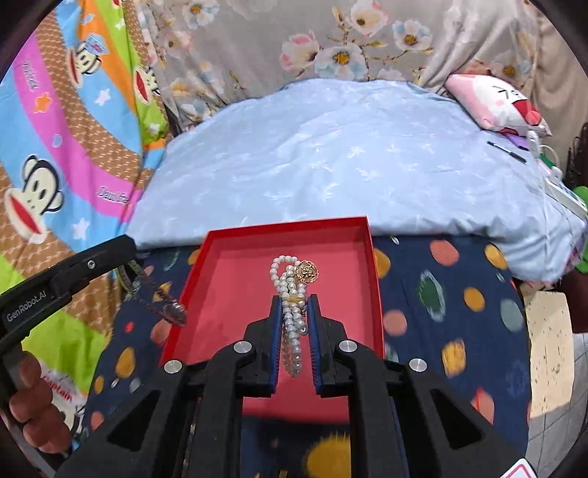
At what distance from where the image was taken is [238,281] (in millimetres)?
330

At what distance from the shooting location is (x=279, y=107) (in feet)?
2.471

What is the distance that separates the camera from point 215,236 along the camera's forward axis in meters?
0.348

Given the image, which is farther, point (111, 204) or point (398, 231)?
point (111, 204)

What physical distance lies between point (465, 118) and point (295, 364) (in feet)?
2.942

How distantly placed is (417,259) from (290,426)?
0.267m

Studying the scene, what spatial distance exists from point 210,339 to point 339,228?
9.23 inches

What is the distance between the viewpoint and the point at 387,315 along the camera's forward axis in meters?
0.249

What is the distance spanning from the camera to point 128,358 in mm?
268

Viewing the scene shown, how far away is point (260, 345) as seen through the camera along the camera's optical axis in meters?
0.082

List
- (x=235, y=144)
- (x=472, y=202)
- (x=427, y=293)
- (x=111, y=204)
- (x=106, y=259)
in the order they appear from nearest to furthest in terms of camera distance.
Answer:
1. (x=106, y=259)
2. (x=427, y=293)
3. (x=472, y=202)
4. (x=111, y=204)
5. (x=235, y=144)

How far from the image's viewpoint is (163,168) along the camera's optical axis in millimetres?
619

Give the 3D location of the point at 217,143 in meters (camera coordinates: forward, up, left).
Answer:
(0.642, 0.332, 0.248)

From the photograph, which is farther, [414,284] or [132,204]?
[132,204]

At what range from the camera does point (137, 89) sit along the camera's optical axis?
583mm

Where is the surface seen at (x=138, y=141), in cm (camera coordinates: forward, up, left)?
(56.8, 35.5, 52.6)

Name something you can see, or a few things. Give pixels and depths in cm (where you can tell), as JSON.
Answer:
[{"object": "red tray", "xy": [239, 279], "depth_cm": 33.2}, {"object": "pink plush pillow", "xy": [504, 103]}, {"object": "gold charm", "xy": [307, 271], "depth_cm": 13.4}, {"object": "dark blue planet-print cloth", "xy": [441, 294], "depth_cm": 24.7}, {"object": "light blue blanket", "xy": [330, 165], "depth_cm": 42.4}]

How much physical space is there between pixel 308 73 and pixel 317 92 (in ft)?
0.432
